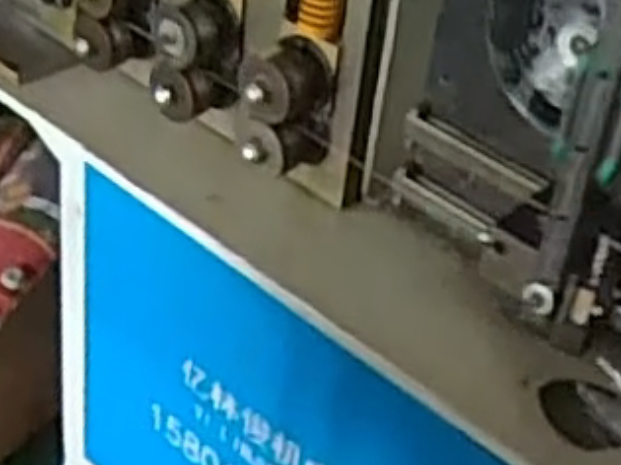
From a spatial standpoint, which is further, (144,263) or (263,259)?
(144,263)

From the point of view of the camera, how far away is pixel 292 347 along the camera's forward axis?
114.3cm

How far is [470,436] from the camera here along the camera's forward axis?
40.11 inches

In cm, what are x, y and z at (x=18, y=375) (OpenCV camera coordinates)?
(-36.0, 17.6, 152.2)

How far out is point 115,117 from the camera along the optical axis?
1.185 m

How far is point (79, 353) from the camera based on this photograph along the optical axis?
1481 millimetres

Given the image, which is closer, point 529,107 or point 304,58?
point 529,107

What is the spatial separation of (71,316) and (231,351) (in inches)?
12.22

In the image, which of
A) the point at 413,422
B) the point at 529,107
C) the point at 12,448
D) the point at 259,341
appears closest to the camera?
the point at 529,107

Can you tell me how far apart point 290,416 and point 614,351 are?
0.337m

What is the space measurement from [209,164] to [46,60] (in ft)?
0.901

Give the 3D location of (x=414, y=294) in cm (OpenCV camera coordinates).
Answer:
(9.1, 5.4, 108.3)

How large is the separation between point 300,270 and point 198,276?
5.55 inches

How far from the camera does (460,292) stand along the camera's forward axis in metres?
1.072

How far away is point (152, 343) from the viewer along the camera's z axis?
1.331 metres

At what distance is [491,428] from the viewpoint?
3.275ft

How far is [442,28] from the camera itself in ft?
3.355

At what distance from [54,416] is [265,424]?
1.398 ft

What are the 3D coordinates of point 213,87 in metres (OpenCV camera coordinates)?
(-0.093, -0.139, 1.175)

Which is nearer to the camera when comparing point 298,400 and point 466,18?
point 466,18

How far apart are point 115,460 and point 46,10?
0.539m

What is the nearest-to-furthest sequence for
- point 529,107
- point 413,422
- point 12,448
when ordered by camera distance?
point 529,107, point 413,422, point 12,448

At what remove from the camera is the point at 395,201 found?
113.9 cm
